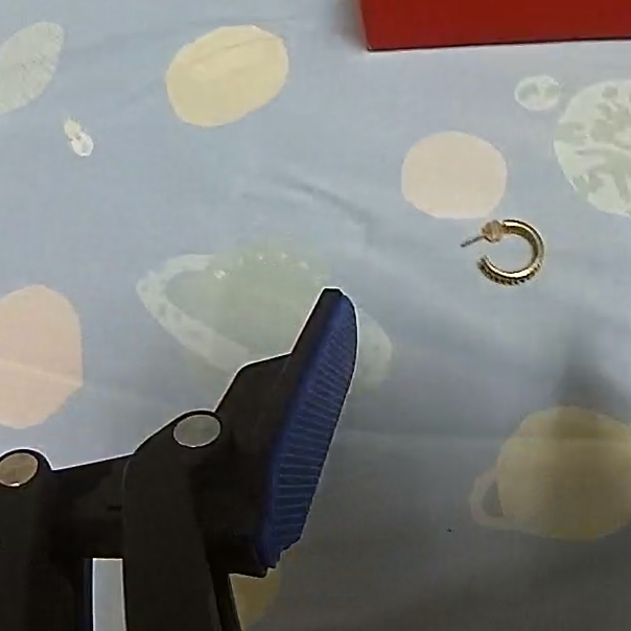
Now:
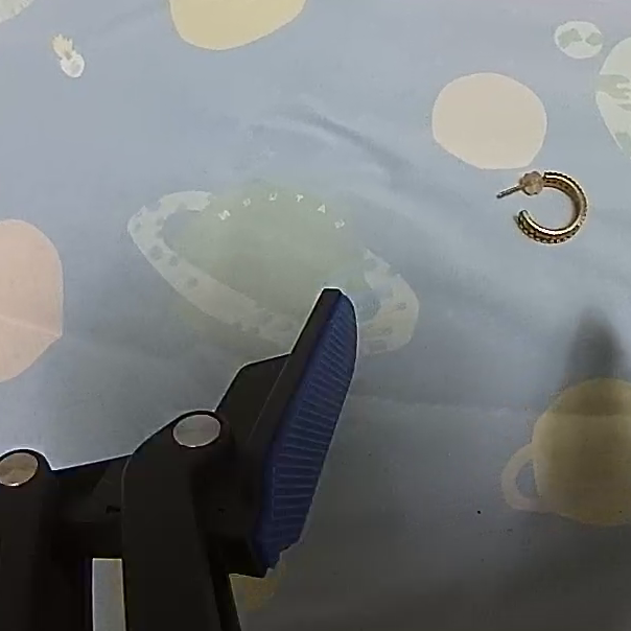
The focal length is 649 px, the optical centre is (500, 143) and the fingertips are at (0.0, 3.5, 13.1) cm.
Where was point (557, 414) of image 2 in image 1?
[519, 439]
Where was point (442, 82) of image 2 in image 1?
[410, 142]
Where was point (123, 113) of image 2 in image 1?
[129, 187]
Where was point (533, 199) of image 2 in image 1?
[494, 246]
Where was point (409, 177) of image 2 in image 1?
[382, 232]
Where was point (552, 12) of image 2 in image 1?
[512, 69]
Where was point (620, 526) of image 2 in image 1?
[587, 540]
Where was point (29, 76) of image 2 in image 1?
[43, 156]
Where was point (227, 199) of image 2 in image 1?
[222, 259]
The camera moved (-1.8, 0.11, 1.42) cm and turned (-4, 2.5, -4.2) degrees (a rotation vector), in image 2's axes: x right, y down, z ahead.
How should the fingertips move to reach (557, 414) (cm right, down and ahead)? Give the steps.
In image 1: (519, 439)
Lens distortion: significant, but it mostly cancels in the depth
Corrected for the turn = (519, 439) rotated by (4, -2.5, 4.2) degrees = (471, 386)
Shift in x = 471 − 557 = -86 px
Pixels from centre = 471 − 500 = -29 px
Depth = (focal length × move right − pixels from centre × move ahead) / shift = (649 × (-1.8) − (-29) × 1.42) / (-86) = (-1168.2 − (-41.18)) / (-86) = -1127.02 / (-86) = 13.1 cm
Right of the camera ≈ 1.2 cm
Down from the camera ≈ 5.8 cm
Offset = (right, down, depth) − fingertips = (1.2, 5.8, 13.1) − (0.0, 3.5, 13.1) = (1.2, 2.3, 0.0) cm
Between the fingers? no
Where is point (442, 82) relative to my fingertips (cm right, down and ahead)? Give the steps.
In image 1: (410, 142)
Lens distortion: small
Corrected for the turn = (410, 142) rotated by (4, -2.5, 4.2) degrees = (383, 89)
Shift in x = 383 − 442 = -59 px
Pixels from centre = 383 − 500 = -117 px
Depth = (focal length × move right − pixels from centre × move ahead) / shift = (649 × (-1.8) − (-117) × 1.42) / (-59) = (-1168.2 − (-166.14)) / (-59) = -1002.06 / (-59) = 17.0 cm
Right of the camera = (x − centre x) × depth / focal length = (442 − 500) × 17.0 / 649 = -1.5 cm
Down from the camera = (y − centre y) × depth / focal length = (82 − 143) × 17.0 / 649 = -1.6 cm
Offset = (right, down, depth) − fingertips = (-1.5, -1.6, 17.0) − (0.0, 3.5, 13.1) = (-1.5, -5.1, 3.9) cm
Between the fingers? no
